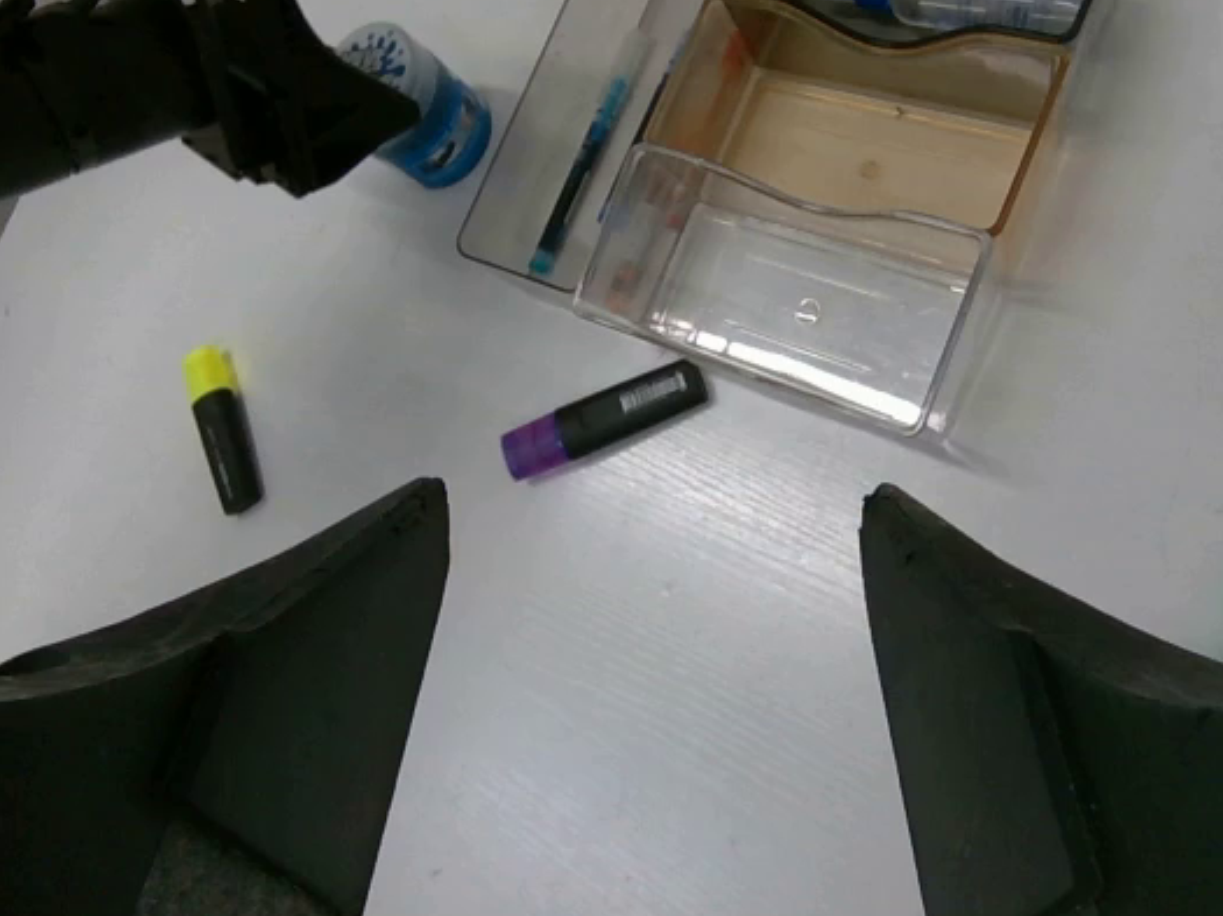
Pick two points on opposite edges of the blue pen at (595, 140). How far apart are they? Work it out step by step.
Actual span ≈ 14.4 cm
Edge pixels: (540, 274), (641, 31)
Apparent span = sqrt((641 - 540)^2 + (274 - 31)^2) = 263 px
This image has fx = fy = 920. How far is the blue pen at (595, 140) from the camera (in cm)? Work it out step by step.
Depth = focal length * actual span / apparent span = 920 * 14.4 / 263 = 50.4 cm
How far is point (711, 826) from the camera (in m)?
0.385
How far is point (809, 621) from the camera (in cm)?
39.0
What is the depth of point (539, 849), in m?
0.411
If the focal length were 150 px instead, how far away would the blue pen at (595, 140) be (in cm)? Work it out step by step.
Depth = focal length * actual span / apparent span = 150 * 14.4 / 263 = 8.2 cm
